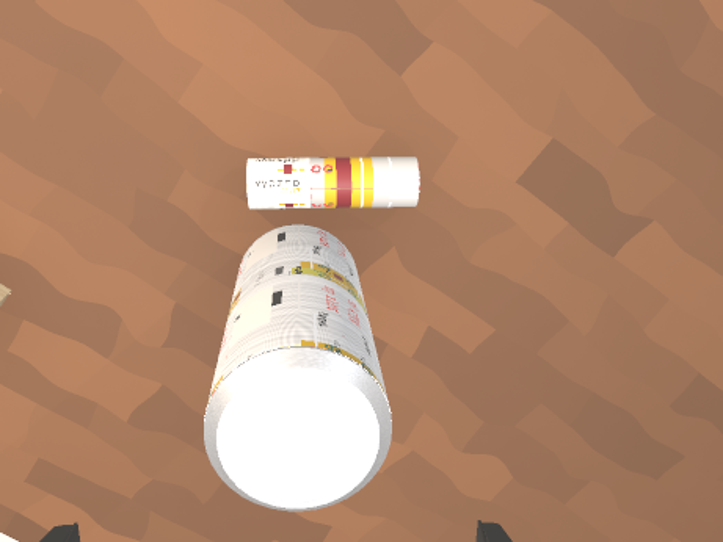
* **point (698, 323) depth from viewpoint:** 13.8 inches
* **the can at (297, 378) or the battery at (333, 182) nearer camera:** the can
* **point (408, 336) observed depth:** 13.3 inches
